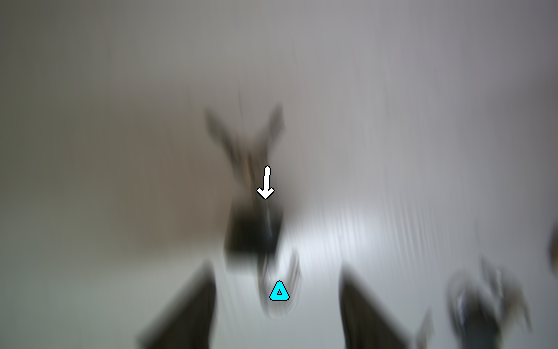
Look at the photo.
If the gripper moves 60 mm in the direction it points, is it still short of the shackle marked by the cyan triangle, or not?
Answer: No.
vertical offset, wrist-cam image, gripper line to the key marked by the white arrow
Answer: 21 mm up.
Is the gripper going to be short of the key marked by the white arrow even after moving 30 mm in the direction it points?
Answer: Yes.
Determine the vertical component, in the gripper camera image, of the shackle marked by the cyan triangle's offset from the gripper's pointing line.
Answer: 39 mm down.
